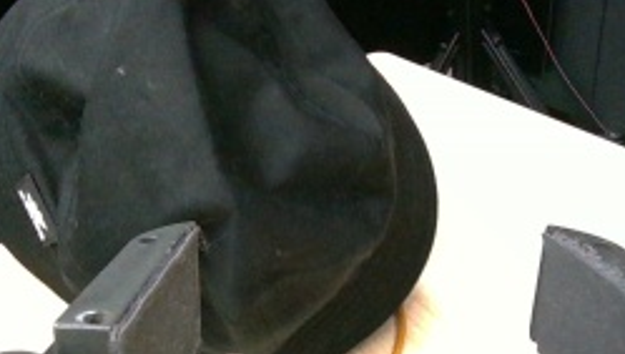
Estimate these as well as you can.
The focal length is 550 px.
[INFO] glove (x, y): not found
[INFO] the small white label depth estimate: 24 centimeters
